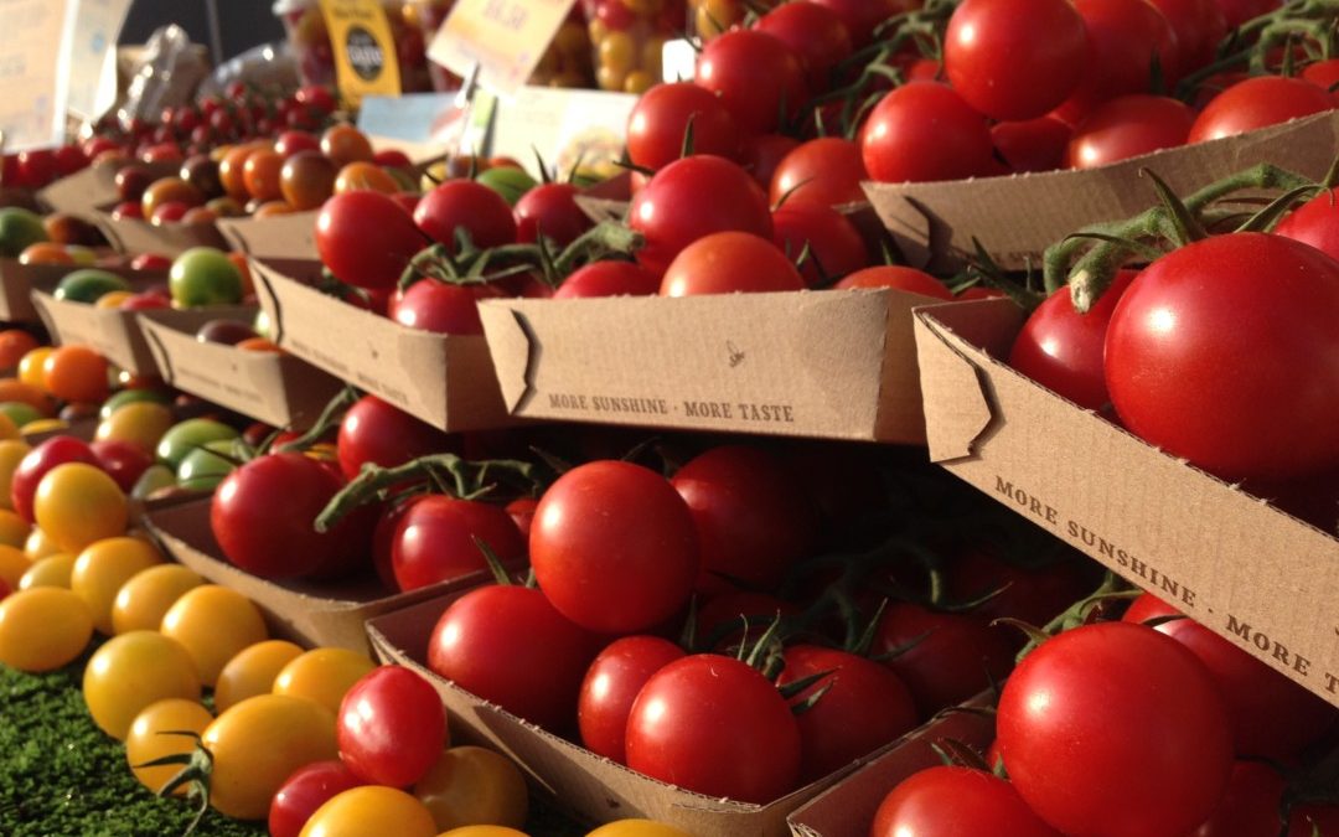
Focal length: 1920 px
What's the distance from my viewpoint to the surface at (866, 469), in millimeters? It's 681 millimeters away.
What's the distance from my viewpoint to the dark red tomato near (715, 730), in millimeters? It's 527 millimeters away.
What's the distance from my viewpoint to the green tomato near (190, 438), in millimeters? It's 900 millimeters away.
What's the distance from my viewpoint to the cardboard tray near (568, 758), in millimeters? It's 559 millimeters away.
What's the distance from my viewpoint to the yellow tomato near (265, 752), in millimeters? It's 597 millimeters away.
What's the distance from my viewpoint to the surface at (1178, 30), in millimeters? It's 700 millimeters away.
